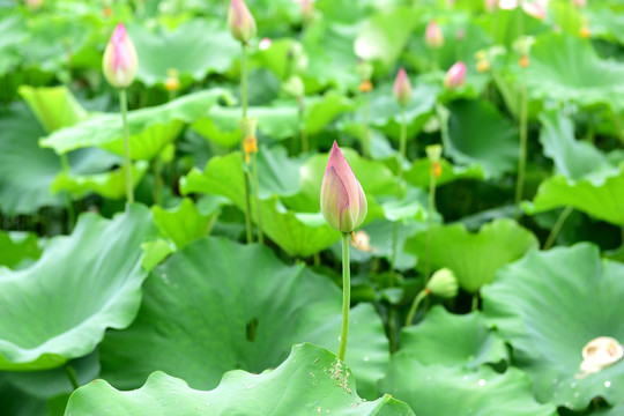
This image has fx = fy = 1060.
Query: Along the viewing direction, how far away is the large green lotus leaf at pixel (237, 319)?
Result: The camera is separated from the large green lotus leaf at pixel (237, 319) by 1.5 m.
